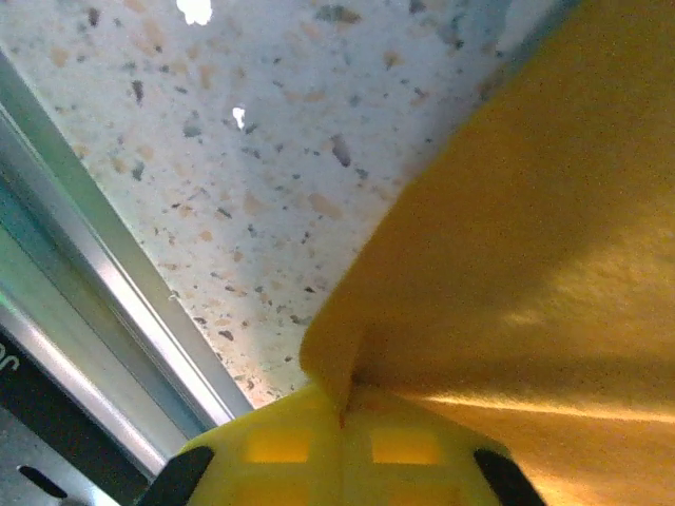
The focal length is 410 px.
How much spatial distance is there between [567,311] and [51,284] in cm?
10.2

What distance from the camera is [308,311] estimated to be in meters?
0.080

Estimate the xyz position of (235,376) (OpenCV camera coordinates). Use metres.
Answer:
(-0.023, 0.028, 0.092)

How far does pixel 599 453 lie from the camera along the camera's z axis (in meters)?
0.089

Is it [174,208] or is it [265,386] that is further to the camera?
[265,386]

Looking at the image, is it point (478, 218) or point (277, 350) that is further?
point (277, 350)

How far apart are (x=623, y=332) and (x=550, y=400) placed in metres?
0.020

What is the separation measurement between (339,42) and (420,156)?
19 mm

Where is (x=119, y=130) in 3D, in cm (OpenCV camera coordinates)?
(-3.4, -1.9, 6.3)

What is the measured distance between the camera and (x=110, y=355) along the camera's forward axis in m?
0.099

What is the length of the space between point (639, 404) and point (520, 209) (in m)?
0.049

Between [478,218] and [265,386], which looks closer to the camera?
[478,218]

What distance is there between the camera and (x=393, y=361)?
8.0 cm

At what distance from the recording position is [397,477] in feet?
0.189

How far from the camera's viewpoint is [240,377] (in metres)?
0.093

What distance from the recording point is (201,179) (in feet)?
0.217

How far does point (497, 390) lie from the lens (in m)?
0.080
